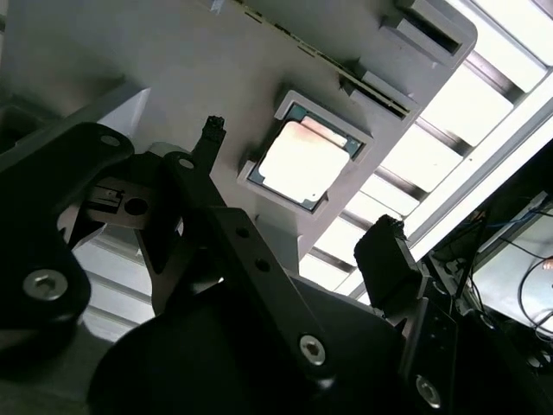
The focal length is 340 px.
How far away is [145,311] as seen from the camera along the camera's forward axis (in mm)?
303

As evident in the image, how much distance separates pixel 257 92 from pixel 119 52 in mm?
77

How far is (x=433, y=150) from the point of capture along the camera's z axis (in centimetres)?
21.7

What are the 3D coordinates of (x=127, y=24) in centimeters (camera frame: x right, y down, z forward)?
(-7.6, -9.4, 17.6)

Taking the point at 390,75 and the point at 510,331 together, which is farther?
the point at 510,331

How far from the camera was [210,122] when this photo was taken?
0.132 m

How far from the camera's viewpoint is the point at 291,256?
22.3 cm

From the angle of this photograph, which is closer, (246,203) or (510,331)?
(246,203)

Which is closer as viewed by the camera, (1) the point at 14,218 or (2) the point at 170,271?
(1) the point at 14,218

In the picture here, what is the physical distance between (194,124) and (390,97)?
110 mm

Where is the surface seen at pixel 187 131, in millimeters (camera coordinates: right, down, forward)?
(-53, -45, 206)

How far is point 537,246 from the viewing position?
3.744ft

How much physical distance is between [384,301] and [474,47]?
0.151 m

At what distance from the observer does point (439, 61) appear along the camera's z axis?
0.165 meters

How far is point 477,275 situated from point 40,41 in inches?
54.17

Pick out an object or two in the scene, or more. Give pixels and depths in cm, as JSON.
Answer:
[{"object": "cpu", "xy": [302, 159], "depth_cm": 19.8}]

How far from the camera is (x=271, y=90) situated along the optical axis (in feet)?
0.630

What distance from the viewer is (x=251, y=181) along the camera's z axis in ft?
0.692
